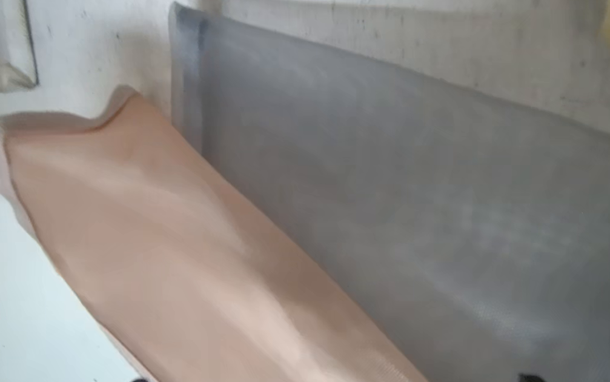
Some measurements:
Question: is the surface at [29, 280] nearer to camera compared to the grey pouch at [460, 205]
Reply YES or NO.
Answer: NO

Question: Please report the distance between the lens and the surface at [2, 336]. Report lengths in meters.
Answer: 0.320 m

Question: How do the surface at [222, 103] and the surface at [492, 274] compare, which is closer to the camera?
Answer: The surface at [492, 274]

